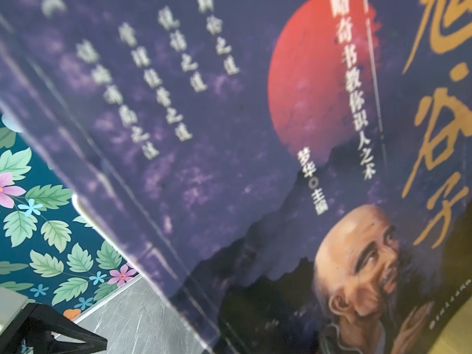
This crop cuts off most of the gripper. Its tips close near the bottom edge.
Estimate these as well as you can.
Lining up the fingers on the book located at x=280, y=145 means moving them 0.004 m right and 0.072 m up.
